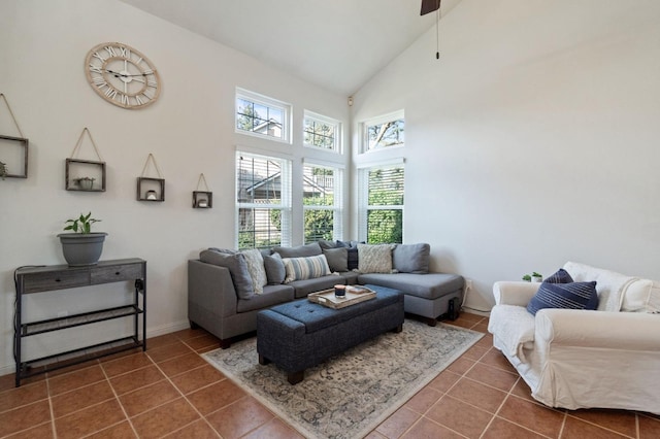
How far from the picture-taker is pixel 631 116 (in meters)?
2.88

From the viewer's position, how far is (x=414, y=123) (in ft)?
14.6

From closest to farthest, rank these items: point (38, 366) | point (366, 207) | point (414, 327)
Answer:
point (38, 366)
point (414, 327)
point (366, 207)

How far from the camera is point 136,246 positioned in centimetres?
302

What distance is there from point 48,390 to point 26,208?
4.66 feet

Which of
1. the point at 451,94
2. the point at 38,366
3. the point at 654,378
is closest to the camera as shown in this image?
the point at 654,378

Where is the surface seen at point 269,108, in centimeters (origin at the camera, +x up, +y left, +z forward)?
(154, 84, 423)

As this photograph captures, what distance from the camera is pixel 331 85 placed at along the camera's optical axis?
481cm

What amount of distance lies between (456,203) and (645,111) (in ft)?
6.28

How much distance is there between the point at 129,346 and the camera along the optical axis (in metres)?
2.85

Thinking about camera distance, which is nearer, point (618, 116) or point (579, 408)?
point (579, 408)

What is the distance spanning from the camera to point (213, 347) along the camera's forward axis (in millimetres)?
2912

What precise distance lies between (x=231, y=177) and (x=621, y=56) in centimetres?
423

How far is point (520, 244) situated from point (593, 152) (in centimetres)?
117

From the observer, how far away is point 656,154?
2768 mm

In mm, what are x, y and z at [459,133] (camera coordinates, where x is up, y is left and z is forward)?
(1136, -1707, 4012)

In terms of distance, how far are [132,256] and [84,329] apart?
29.1 inches

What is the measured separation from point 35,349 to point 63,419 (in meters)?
1.04

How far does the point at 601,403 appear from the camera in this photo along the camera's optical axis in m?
1.97

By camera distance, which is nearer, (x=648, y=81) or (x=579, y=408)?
(x=579, y=408)

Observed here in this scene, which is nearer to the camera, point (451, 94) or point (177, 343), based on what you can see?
point (177, 343)

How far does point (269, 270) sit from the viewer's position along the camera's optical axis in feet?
11.4

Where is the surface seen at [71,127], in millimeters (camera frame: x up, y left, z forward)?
(810, 2268, 2670)
